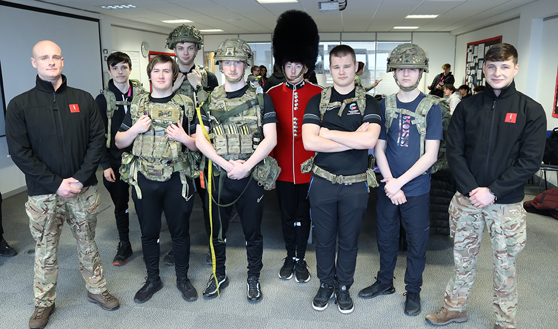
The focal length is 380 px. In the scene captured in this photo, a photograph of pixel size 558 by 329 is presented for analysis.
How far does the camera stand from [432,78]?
45.0 feet

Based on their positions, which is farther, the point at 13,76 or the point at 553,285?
the point at 13,76

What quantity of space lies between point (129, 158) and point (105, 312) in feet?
3.64

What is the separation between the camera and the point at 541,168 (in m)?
5.18

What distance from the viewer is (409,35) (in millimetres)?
13320

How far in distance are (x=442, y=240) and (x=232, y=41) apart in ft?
9.63

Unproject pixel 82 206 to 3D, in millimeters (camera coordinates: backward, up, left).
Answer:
(-2557, -285, 1328)

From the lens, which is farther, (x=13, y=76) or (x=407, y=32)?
(x=407, y=32)

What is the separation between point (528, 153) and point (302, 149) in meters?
1.43

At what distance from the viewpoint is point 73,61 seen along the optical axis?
280 inches

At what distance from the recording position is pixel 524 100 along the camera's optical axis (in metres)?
2.20

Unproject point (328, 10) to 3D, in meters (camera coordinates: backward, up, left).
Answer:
(-6.66, 2.71, -0.87)

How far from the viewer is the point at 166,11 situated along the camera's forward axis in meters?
8.34

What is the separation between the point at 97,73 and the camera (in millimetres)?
7832

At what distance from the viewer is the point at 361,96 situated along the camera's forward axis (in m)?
2.49

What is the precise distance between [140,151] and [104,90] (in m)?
0.96

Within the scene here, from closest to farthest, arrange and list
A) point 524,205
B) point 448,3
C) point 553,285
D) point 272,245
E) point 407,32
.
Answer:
point 553,285
point 272,245
point 524,205
point 448,3
point 407,32

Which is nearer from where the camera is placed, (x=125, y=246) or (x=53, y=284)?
(x=53, y=284)

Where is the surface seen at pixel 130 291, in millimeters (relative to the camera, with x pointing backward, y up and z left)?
(-2959, -992, 1162)

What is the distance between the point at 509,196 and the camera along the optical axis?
2240 mm

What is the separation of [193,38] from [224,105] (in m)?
0.99

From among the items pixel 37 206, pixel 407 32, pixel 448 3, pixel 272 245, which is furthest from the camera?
pixel 407 32

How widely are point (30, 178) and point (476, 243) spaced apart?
285 cm
